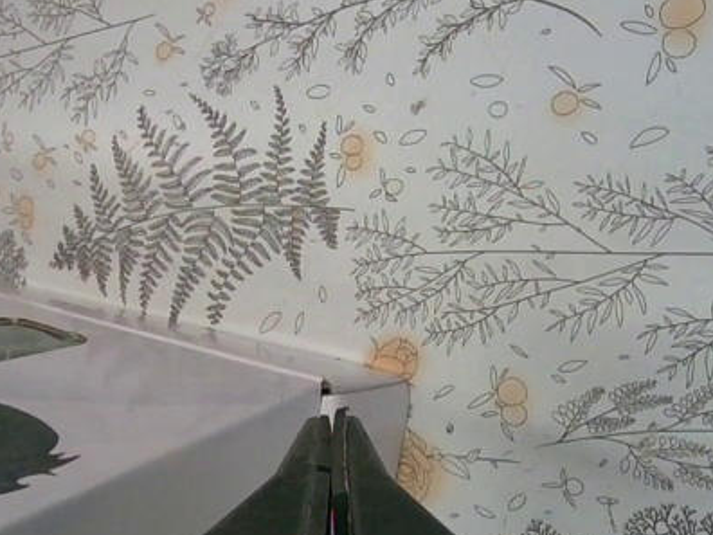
Which is further off, the point at 704,507 or the point at 429,191? Answer in a sentence.
Comparing how far the point at 704,507 and the point at 429,191 are from the camera, the farther is the point at 429,191.
Which is further off, the point at 460,436 or the point at 213,296? Answer in a sentence.
Comparing how far the point at 460,436 and the point at 213,296 are from the camera, the farther is the point at 213,296.
Which is further off, the point at 649,393 or the point at 370,256? Answer in a sentence.
Comparing how far the point at 649,393 and the point at 370,256 are from the camera, the farther is the point at 370,256.
How far off is the point at 157,489 from whoever took this picture? Use a full sentence.
The camera's distance to the point at 157,489 comes out to 0.146 m.
Determine the distance from the point at 213,296 to the point at 157,489. Answer in a sentence.
In the real scene, the point at 213,296 and the point at 157,489 are separated by 0.157 m, point to point.
